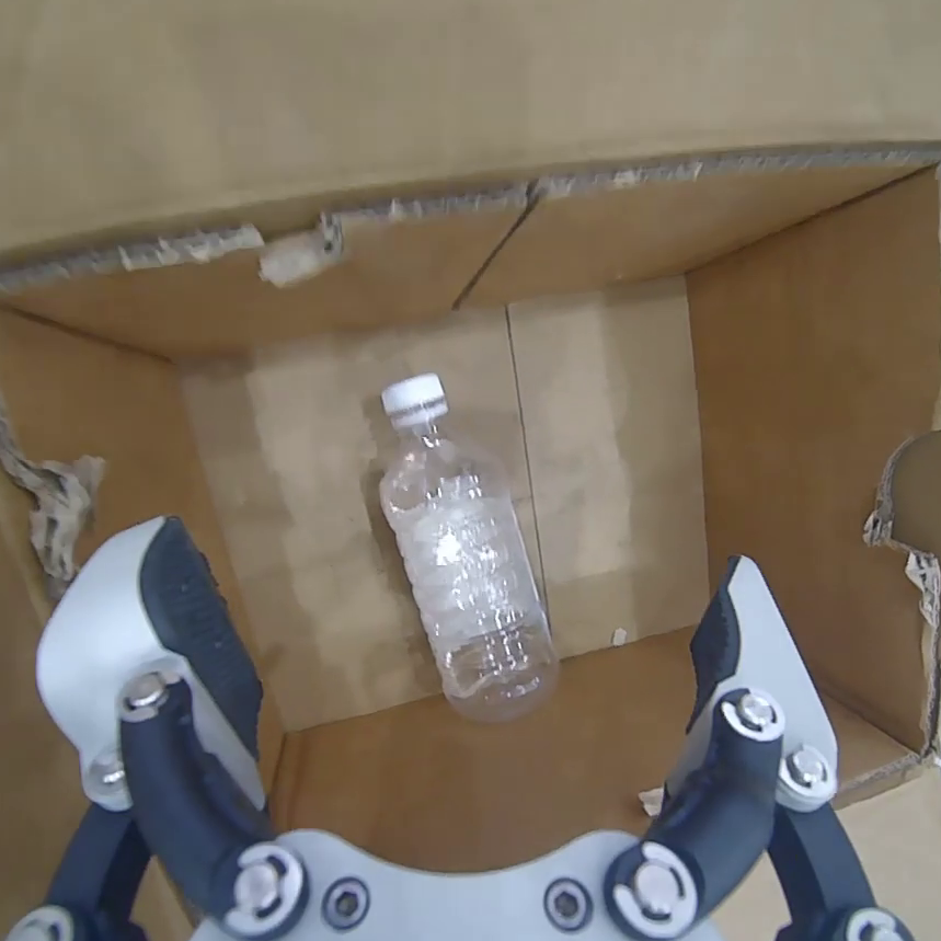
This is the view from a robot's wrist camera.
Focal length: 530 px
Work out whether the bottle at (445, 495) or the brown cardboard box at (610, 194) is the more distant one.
bottle
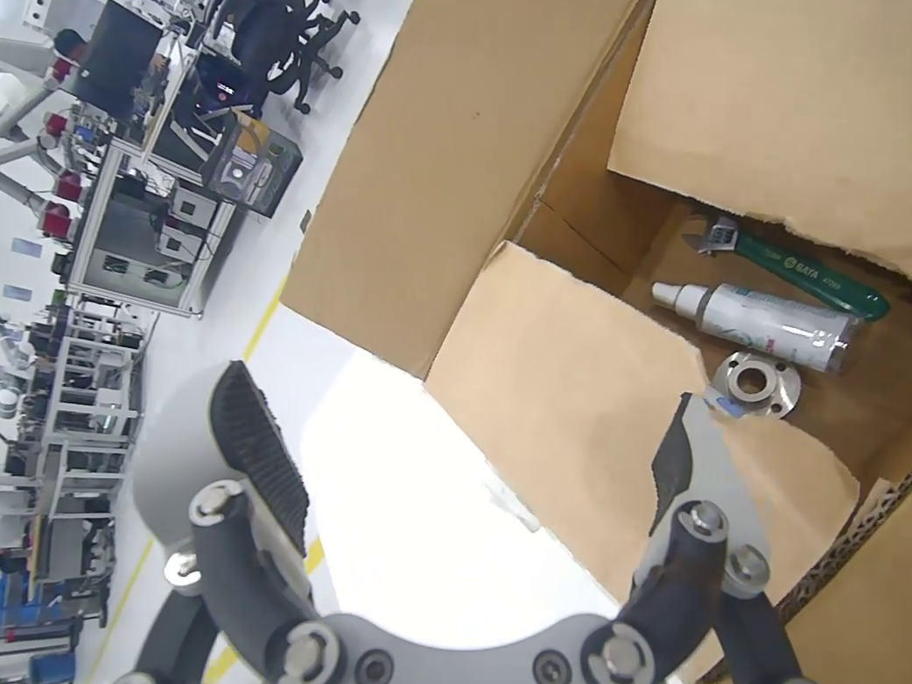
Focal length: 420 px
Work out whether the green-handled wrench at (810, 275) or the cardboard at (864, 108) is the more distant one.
green-handled wrench
